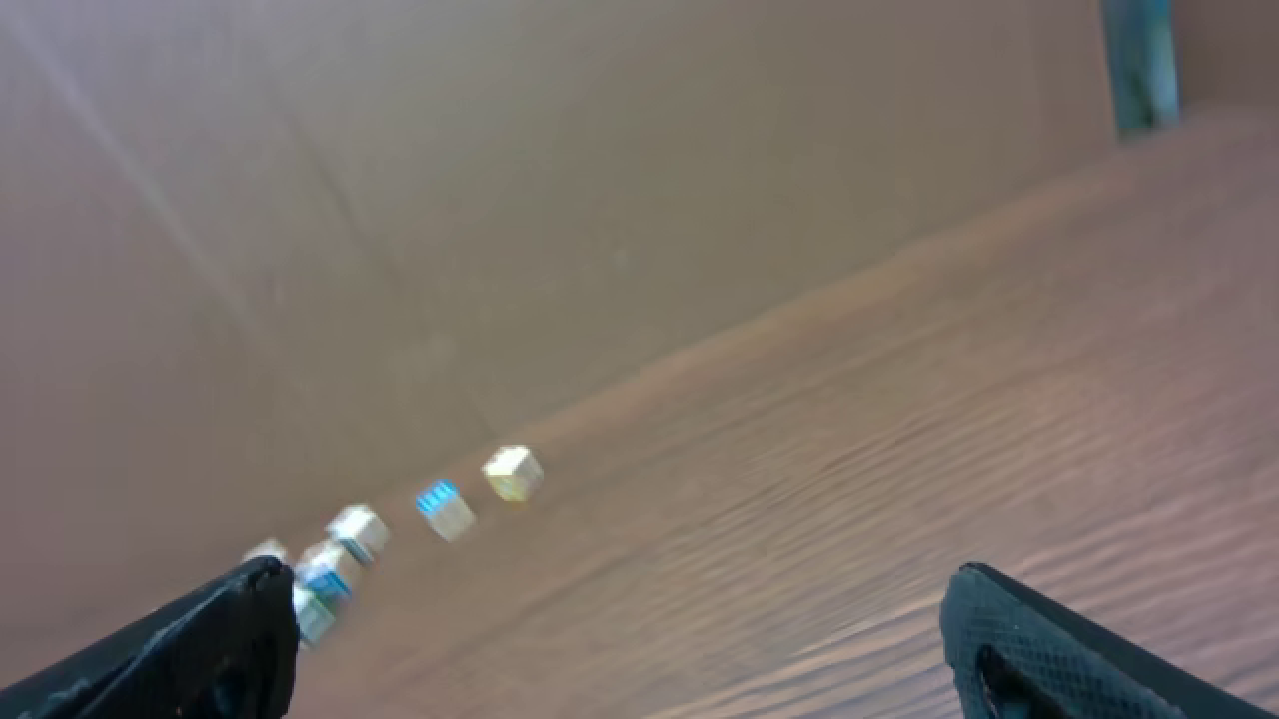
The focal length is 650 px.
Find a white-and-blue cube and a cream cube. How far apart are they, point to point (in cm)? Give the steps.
White-and-blue cube: at (442, 506), depth ≈ 51.6 cm
Cream cube: at (512, 472), depth ≈ 51.6 cm
Offset in the image plane ≈ 6.2 cm
Depth offset = 51.6 − 51.6 = 0.0 cm
Distance = √(offset in the image plane² + depth offset²) = √(6.2² + 0.0²) = 6.2 cm
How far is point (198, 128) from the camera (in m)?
0.535
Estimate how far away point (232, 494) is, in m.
0.674
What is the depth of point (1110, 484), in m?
0.294
